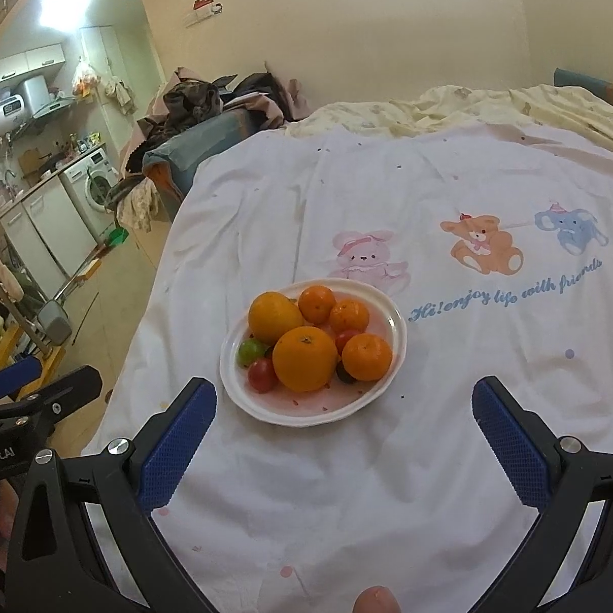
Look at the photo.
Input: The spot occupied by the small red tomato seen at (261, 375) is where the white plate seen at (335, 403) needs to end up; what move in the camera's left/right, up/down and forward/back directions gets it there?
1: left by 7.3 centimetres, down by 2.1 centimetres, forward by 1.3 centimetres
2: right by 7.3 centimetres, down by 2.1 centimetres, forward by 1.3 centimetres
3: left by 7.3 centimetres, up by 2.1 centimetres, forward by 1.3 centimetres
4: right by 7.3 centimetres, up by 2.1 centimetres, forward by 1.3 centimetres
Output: 3: left by 7.3 centimetres, up by 2.1 centimetres, forward by 1.3 centimetres
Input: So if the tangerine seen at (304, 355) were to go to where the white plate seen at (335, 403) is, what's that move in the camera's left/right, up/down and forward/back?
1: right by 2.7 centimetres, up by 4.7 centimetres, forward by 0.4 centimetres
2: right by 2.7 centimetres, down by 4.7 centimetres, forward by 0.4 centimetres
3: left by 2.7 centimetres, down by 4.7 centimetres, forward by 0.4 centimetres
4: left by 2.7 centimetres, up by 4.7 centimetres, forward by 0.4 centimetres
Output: 2: right by 2.7 centimetres, down by 4.7 centimetres, forward by 0.4 centimetres
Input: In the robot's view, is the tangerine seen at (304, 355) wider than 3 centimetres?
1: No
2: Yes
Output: 2: Yes
